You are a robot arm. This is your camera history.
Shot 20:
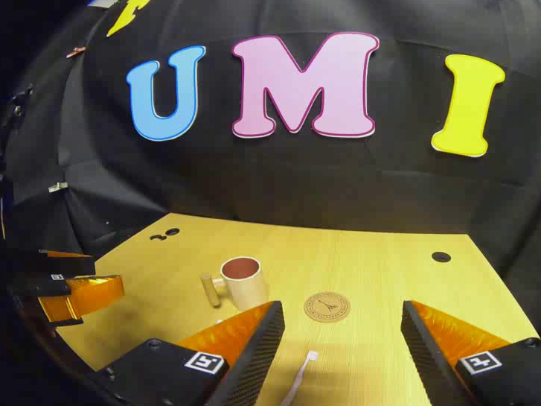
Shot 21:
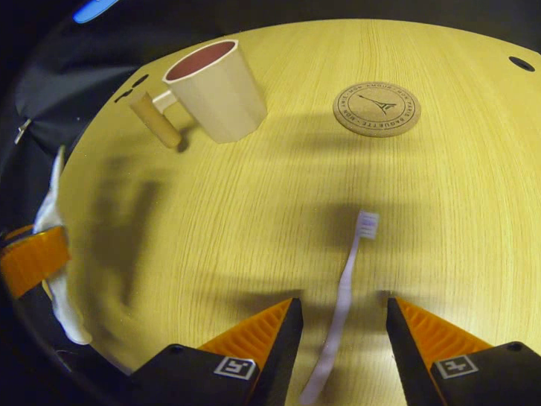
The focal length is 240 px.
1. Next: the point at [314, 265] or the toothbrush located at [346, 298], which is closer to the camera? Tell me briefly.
The toothbrush located at [346, 298] is nearer the lens.
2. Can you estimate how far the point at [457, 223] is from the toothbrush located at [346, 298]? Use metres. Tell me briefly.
That's roughly 0.111 m.
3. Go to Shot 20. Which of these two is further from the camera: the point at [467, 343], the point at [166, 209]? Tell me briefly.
Probably the point at [166, 209].
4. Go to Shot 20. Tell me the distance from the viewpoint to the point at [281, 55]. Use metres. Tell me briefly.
0.482 m or so.
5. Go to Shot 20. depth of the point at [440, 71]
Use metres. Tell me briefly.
Depth: 0.385 m.
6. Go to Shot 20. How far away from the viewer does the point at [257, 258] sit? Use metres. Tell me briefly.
It's roughly 0.595 m from the lens.
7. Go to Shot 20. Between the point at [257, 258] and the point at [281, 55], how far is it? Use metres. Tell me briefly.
It comes to 0.571 m.
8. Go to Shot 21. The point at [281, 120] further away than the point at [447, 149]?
yes
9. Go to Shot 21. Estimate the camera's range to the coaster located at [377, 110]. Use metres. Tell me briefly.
The camera is 0.211 m from the coaster located at [377, 110].
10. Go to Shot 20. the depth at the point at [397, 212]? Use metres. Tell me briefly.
About 0.617 m.
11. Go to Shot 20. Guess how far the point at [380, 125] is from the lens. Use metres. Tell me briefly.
0.511 m, roughly.
